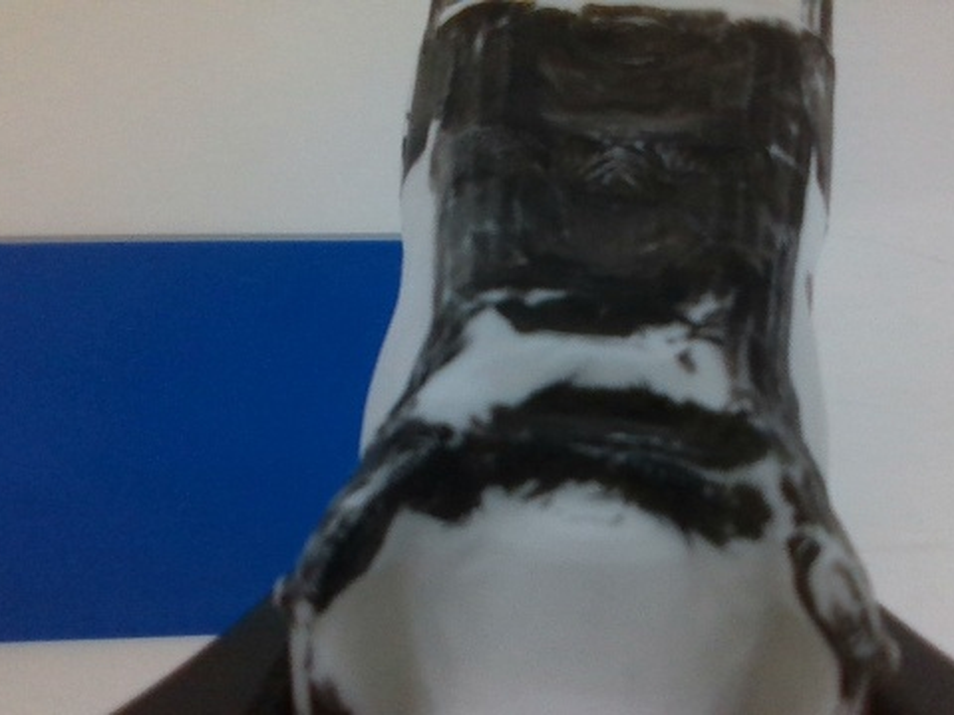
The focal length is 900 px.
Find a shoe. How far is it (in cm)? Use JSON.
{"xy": [601, 396], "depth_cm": 8.5}
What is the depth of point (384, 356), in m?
0.235
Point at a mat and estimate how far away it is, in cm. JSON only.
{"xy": [112, 439], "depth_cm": 23.0}
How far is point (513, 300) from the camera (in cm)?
9.4
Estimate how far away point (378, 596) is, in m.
0.079
